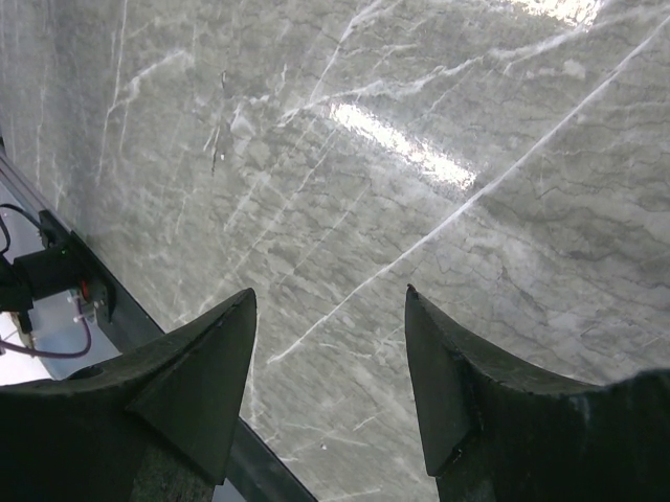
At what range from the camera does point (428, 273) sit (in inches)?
8.79

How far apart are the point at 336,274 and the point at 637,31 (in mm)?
189

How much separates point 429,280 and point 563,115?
0.10 meters

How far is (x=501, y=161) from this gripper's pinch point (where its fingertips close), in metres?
0.10

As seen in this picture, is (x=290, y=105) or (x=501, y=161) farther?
(x=290, y=105)

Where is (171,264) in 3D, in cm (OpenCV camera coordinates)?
(-17.1, 1.5, 40.8)

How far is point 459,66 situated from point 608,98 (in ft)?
0.20

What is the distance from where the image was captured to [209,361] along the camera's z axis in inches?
3.95

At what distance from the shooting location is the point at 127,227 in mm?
446

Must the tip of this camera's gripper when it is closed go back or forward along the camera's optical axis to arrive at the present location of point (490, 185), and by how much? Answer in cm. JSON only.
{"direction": "forward", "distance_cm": 3.9}

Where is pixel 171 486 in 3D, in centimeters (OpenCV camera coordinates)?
(-3.4, 4.7, 8.0)

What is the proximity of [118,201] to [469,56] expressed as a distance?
1.303 ft

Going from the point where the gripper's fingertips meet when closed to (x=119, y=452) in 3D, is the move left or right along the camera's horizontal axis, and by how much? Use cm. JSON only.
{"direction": "left", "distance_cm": 2.9}

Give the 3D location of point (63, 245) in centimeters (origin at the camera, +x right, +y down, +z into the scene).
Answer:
(-38.4, -0.5, 55.9)

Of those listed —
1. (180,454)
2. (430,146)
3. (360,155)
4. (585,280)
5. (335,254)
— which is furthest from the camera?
(335,254)

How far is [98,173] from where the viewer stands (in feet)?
1.47

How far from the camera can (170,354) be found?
0.291 feet

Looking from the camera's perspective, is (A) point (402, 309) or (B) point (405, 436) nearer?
(A) point (402, 309)

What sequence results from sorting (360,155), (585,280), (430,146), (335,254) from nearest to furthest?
1. (585,280)
2. (430,146)
3. (360,155)
4. (335,254)

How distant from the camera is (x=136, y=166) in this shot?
39.0 centimetres

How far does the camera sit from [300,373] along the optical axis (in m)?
0.33

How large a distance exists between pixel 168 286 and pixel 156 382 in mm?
384

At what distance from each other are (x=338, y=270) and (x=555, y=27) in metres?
0.17

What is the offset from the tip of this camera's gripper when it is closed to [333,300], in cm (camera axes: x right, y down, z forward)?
(-0.1, 1.6, 12.8)

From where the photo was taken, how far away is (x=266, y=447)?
40.5 cm

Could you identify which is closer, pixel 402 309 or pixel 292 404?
pixel 402 309

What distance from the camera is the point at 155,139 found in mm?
354
